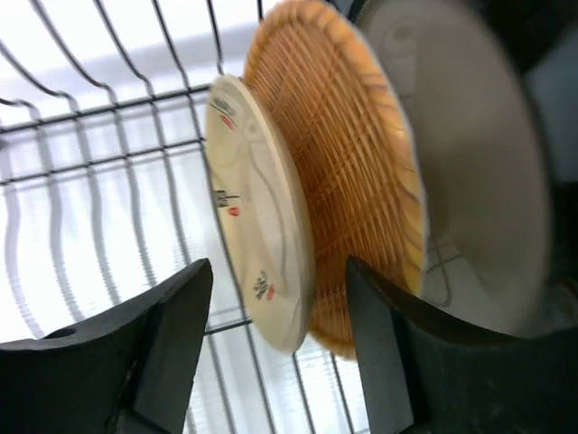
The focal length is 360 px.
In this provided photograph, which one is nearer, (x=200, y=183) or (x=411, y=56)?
(x=411, y=56)

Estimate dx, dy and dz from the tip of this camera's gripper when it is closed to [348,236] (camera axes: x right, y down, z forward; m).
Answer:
(0.031, -0.012, 0.012)

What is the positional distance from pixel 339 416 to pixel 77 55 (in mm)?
339

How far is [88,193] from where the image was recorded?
0.866ft

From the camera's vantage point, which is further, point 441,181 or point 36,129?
point 36,129

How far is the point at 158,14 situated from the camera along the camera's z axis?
28.1 centimetres

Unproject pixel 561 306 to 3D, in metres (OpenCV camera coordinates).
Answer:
(0.068, 0.022, 0.089)

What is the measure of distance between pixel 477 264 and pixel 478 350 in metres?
0.080

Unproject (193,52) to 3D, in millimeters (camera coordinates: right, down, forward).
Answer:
(-77, -132, 282)

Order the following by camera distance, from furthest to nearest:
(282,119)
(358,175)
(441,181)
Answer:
(282,119) → (358,175) → (441,181)

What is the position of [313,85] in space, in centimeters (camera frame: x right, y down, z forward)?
(1.0, -6.0, 16.0)

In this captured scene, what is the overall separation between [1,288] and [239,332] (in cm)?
17.2

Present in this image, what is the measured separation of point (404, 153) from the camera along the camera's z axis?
0.354ft

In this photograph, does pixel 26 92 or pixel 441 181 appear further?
pixel 26 92

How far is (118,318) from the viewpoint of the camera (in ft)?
0.279

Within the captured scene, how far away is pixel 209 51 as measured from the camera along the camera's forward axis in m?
0.283

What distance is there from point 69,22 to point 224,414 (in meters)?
0.321

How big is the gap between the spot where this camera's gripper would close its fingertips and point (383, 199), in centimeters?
5.1

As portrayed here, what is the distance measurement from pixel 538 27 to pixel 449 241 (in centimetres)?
7.3

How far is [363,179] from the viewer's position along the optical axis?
141mm

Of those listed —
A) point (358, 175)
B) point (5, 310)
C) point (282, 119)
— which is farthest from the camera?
point (5, 310)

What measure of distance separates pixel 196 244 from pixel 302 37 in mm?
169

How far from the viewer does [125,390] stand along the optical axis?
73 millimetres

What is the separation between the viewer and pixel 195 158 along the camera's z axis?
0.274 m

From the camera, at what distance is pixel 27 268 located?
0.255 metres

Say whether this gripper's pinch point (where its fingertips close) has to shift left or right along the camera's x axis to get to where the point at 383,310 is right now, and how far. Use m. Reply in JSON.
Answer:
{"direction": "right", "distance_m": 0.030}

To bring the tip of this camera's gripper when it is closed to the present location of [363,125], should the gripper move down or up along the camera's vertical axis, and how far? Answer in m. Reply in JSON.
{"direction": "up", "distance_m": 0.054}
